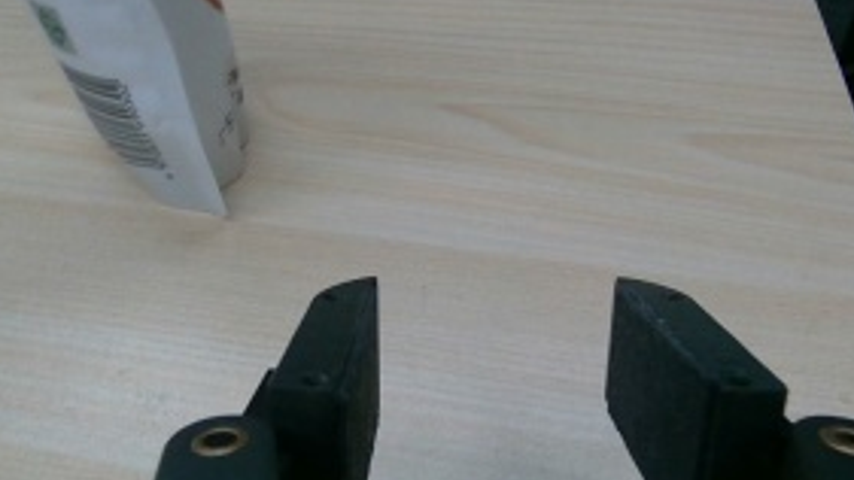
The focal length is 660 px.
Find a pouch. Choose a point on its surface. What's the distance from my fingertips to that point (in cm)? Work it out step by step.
Where the fingertips would meet: pixel (492, 326), depth ~ 11.2 cm
Pouch: pixel (141, 50), depth ~ 16.3 cm
Forward = object depth - fingertip depth = 16.3 - 11.2 = 5.1 cm
Right of the fingertips ~ -8.3 cm
Down from the fingertips ~ -6.6 cm
Total distance = sqrt(forward**2 + right**2 + down**2) = sqrt(5.1**2 + (-8.3)**2 + (-6.6)**2) = 11.8 cm
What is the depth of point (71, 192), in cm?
21.5
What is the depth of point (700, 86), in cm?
24.5
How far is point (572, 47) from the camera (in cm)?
26.5
